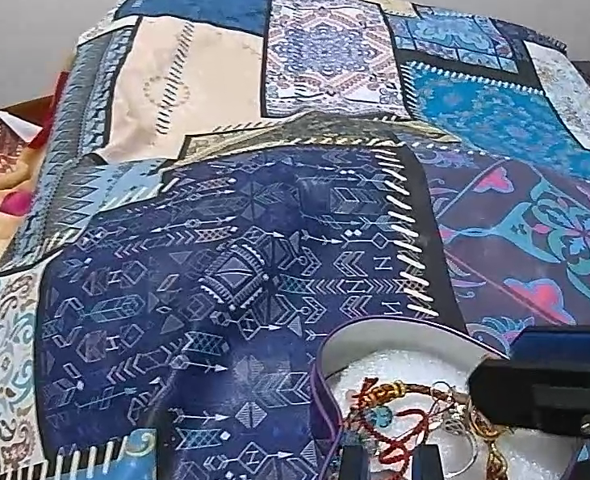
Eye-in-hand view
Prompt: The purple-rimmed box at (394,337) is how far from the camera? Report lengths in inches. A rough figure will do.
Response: approx. 7 in

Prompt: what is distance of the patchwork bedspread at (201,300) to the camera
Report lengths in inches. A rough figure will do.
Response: approx. 8 in

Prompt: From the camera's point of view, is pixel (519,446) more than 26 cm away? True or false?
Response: false

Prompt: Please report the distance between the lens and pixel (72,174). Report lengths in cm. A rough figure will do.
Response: approx. 35 cm

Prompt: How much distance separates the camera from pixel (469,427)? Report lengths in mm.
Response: approx. 155 mm

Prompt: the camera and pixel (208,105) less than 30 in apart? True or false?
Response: true

